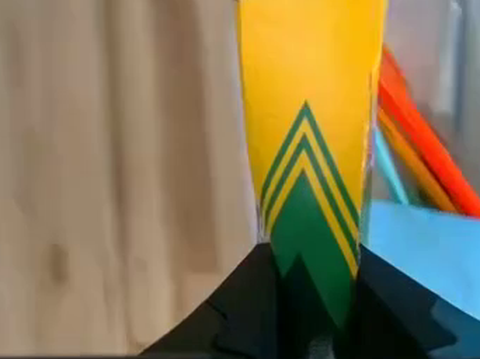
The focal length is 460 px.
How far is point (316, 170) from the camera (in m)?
0.075
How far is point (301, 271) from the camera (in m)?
0.081
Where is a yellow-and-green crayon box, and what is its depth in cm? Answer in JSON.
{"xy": [310, 7], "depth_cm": 6.7}
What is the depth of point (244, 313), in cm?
7.0
